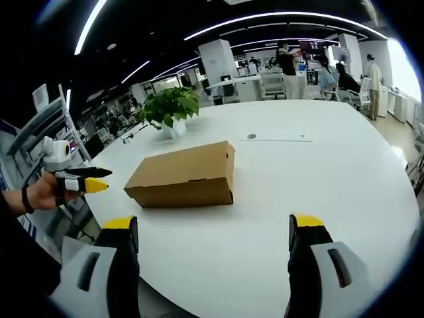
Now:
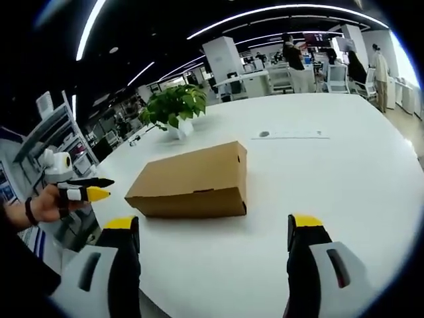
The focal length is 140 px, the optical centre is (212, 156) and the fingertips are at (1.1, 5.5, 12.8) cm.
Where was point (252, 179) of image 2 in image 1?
[238, 174]
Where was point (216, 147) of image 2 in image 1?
[207, 145]
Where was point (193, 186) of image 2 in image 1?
[188, 177]
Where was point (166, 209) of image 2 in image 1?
[162, 199]
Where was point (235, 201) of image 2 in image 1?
[223, 190]
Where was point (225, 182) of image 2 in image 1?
[215, 173]
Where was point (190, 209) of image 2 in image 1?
[184, 198]
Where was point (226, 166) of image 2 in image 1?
[216, 161]
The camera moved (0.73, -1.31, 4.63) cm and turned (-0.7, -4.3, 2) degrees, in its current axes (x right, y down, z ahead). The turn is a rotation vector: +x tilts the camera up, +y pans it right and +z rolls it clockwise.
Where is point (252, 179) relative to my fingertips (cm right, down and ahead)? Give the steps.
Same point in image 1: (238, 174)
Lens distortion: small
With the camera's turn undone = (238, 174) rotated by (0.7, 4.3, -2) degrees = (250, 171)
Disparity in y = 171 − 179 = -8 px, too small to triangulate
Depth by eye ≈ 34.0 cm
Right of the camera ≈ 9.9 cm
Down from the camera ≈ 5.7 cm
From the fingertips = (right, down, depth) − fingertips = (9.9, 5.7, 34.0) − (1.1, 5.5, 12.8) = (8.8, 0.2, 21.2) cm
Between the fingers? no
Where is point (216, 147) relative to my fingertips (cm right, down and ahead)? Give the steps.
Same point in image 1: (207, 145)
Lens distortion: small
With the camera's turn undone = (207, 145) rotated by (0.7, 4.3, -2) degrees = (217, 143)
Disparity in y = 143 − 147 = -4 px, too small to triangulate
Depth by eye ≈ 34.1 cm
Right of the camera = (x − centre x) × depth ÷ focal length = (216 − 212) × 34.1 ÷ 140 = 1.0 cm
Down from the camera = (y − centre y) × depth ÷ focal length = (147 − 156) × 34.1 ÷ 140 = -2.2 cm
From the fingertips = (right, down, depth) − fingertips = (1.0, -2.2, 34.1) − (1.1, 5.5, 12.8) = (-0.1, -7.7, 21.3) cm
Between the fingers? no
